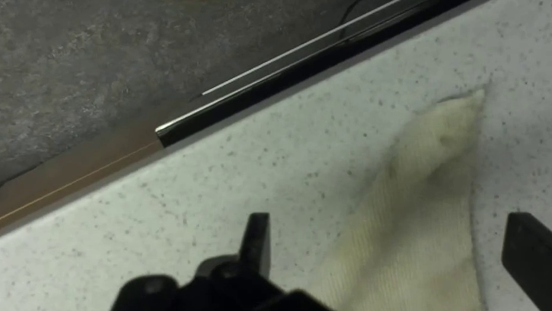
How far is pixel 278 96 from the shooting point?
0.208 metres

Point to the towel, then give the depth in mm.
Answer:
(418, 236), 220 mm

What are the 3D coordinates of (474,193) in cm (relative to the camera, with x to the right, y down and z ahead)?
(10.2, 2.0, 21.7)

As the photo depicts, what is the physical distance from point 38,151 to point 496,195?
112.9 cm

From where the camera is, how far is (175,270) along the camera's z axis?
221mm

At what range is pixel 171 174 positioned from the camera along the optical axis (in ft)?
0.680

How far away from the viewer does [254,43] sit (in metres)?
1.054

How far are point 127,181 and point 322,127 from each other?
3.74 inches

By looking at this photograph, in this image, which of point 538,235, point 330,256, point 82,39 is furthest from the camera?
point 82,39

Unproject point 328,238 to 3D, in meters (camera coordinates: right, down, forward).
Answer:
(0.027, 0.043, 0.220)

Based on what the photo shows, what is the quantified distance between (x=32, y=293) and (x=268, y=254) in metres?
0.147

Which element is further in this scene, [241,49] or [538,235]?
[241,49]

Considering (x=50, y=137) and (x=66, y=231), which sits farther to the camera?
(x=50, y=137)

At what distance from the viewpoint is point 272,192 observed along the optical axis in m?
0.212

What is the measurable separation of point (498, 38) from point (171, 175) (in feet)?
0.537

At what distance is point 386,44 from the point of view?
0.204 metres

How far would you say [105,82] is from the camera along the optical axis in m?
1.062

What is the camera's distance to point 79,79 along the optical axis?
3.472 ft
